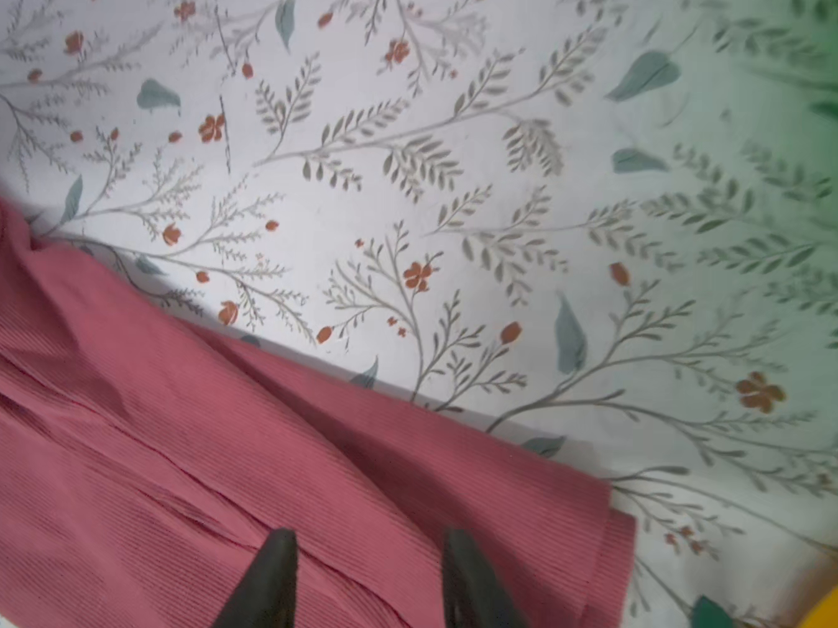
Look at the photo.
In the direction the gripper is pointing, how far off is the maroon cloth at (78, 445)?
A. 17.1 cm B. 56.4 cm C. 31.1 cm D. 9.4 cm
D.
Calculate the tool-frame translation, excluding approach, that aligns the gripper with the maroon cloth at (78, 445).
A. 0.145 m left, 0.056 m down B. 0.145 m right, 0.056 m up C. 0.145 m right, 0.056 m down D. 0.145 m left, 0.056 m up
A.
